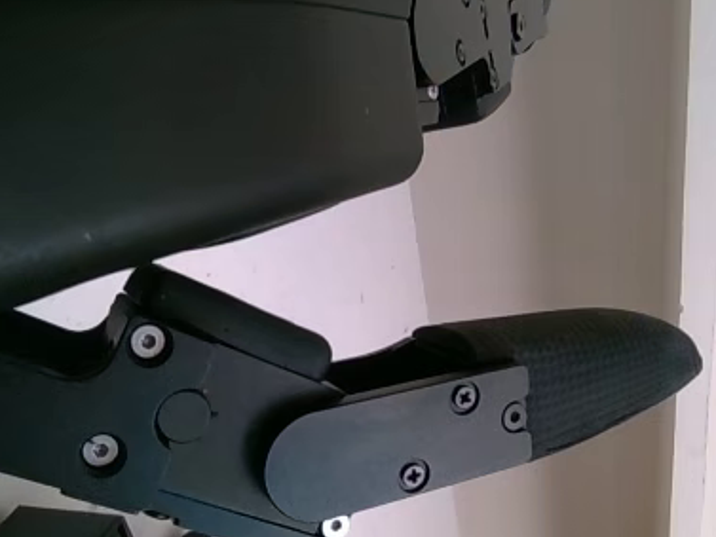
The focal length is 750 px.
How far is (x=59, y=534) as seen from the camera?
186mm

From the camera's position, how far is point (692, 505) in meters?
0.498

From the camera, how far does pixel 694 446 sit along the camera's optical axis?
48.6cm

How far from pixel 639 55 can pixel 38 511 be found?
420 mm

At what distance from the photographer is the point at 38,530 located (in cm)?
18.7

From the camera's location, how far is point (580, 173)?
500 millimetres

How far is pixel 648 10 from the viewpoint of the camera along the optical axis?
1.484ft

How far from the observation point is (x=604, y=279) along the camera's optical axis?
1.713 ft

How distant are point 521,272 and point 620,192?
86 mm

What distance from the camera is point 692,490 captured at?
495 millimetres

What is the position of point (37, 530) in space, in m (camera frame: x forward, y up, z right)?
(0.187, -0.068, -0.083)

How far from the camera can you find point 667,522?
507 mm

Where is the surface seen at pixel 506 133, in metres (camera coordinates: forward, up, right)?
(0.503, 0.089, 0.098)

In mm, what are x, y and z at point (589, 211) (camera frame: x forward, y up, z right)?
(508, 38, 156)
